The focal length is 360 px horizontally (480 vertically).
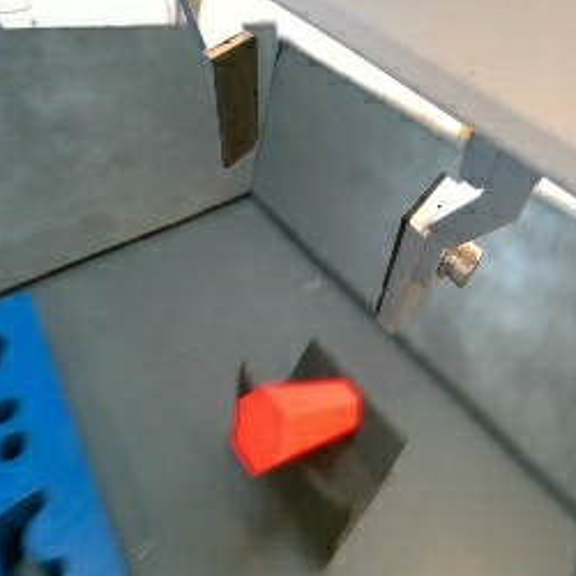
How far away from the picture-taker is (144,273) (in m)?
0.448

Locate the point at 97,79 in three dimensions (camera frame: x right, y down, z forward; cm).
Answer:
(-24.1, -19.8, 45.1)

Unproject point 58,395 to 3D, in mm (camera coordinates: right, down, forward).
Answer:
(-179, 63, 276)

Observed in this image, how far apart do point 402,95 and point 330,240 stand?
24.2cm

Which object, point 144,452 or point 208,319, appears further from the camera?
point 208,319

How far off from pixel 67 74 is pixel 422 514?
1.751 ft

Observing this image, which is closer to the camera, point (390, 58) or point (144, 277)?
point (390, 58)

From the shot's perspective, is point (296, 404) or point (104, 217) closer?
point (296, 404)

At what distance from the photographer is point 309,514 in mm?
280

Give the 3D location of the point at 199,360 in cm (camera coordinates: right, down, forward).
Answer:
(-9.5, 5.8, 38.5)

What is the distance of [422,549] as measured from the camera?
310 mm

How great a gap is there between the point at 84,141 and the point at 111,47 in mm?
105

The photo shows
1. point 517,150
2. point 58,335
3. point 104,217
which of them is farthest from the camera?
point 104,217

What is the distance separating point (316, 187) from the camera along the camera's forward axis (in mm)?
543

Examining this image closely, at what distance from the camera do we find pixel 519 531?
33.6 cm

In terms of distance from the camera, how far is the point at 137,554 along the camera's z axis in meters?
0.268

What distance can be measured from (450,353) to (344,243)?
6.85 inches

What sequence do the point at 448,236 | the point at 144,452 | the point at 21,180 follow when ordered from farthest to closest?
the point at 21,180, the point at 144,452, the point at 448,236

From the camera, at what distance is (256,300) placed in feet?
1.499

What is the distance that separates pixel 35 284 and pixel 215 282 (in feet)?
0.667

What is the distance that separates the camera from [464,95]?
0.067 meters

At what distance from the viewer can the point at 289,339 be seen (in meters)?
0.428

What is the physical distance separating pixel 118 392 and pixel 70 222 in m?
0.184
